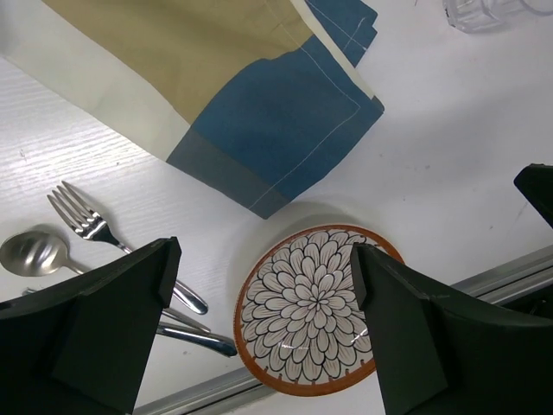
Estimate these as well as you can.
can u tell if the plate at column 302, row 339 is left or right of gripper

Right.

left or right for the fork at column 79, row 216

Left.

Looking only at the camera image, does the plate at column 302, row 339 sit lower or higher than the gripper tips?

Lower.

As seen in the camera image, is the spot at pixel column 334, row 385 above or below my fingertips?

Below.

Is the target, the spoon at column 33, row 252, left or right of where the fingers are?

Left.

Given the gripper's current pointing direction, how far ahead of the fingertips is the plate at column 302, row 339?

Around 5.5 centimeters.

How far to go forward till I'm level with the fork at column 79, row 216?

Around 11.3 centimeters.

